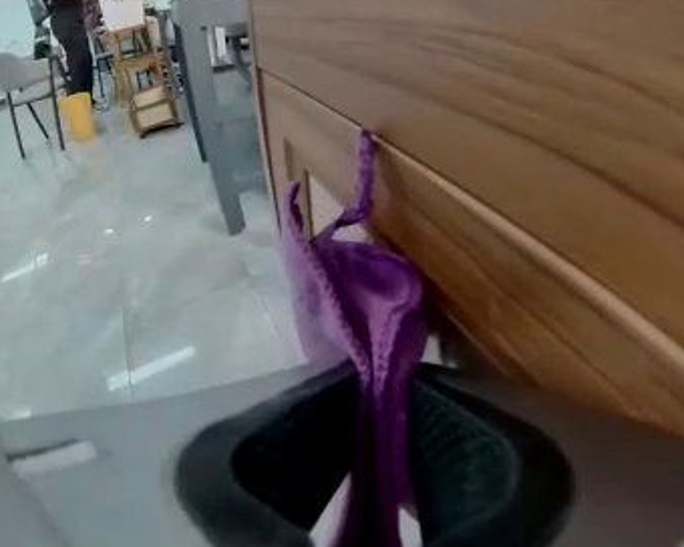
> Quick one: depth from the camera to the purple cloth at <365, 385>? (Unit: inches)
4.1 in.
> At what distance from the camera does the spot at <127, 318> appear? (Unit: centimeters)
86.6 cm.
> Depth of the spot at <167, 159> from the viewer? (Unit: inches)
60.1 in.
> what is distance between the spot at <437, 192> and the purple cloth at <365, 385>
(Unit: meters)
0.068 m.
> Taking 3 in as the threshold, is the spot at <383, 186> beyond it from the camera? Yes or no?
Yes.
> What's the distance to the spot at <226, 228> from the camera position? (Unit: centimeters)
113.0 cm.
